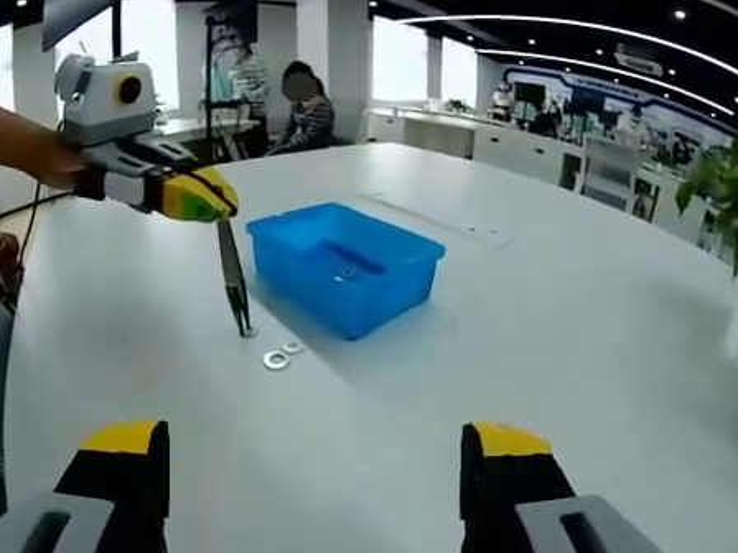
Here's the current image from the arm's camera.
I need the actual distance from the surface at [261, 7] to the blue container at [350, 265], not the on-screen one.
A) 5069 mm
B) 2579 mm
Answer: A)
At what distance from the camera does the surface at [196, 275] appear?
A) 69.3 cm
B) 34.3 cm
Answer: B)
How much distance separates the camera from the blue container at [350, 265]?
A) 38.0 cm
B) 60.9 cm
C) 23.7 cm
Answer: A)
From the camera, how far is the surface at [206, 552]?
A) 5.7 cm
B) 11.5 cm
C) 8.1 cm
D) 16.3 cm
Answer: B)
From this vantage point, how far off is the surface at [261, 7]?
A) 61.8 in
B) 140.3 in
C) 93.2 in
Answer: B)
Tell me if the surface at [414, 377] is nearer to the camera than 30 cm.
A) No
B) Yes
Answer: B)
